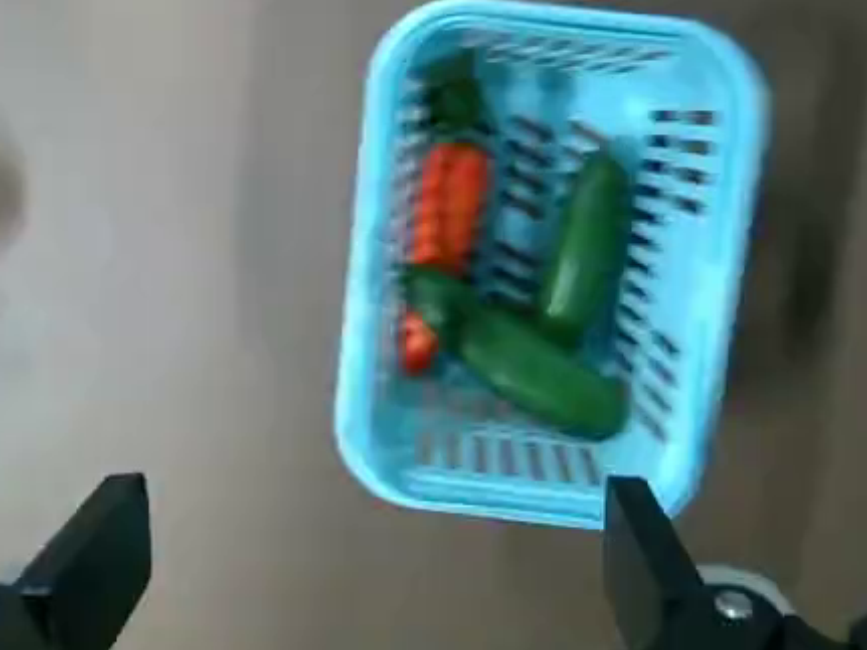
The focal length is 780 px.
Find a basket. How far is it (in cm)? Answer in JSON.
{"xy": [572, 77], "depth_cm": 54.4}
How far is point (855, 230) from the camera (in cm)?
55.4
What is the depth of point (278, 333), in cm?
57.8
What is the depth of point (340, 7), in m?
0.545
